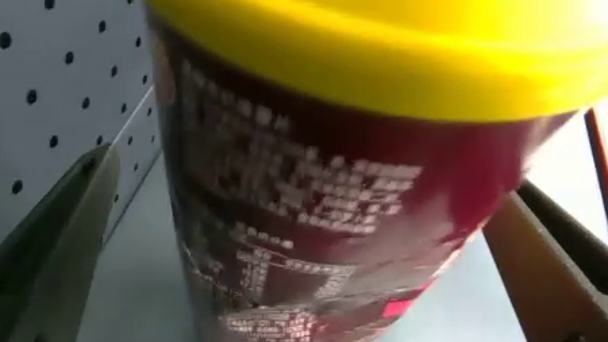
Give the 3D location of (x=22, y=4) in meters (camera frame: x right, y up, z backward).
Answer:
(-0.099, 0.058, -0.146)

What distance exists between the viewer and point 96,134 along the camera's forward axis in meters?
0.212

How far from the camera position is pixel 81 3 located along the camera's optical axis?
17.8 cm

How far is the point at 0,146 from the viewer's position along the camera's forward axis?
150 mm

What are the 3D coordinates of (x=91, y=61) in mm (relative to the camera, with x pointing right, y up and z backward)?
(-97, 50, -194)

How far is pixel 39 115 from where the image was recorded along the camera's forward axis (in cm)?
16.8

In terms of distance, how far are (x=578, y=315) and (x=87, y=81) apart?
197 mm

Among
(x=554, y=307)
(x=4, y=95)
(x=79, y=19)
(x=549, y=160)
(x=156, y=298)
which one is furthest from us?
(x=549, y=160)

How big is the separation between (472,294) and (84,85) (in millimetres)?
221

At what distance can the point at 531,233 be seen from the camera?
97mm

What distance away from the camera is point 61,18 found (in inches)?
6.61

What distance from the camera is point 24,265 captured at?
7.7 cm

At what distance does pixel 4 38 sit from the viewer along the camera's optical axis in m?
0.144

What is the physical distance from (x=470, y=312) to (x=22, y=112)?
0.229 metres

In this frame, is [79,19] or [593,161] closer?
[79,19]

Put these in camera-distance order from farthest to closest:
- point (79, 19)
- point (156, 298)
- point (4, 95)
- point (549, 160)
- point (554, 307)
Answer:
1. point (549, 160)
2. point (156, 298)
3. point (79, 19)
4. point (4, 95)
5. point (554, 307)

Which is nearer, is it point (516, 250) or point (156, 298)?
point (516, 250)

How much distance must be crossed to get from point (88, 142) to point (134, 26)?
0.067 m

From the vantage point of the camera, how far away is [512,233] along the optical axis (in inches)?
4.10

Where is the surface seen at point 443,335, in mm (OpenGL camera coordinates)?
(69, -83, -228)

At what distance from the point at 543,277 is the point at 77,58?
0.186 meters

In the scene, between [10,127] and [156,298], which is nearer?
[10,127]

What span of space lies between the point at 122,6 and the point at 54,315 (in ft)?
0.572
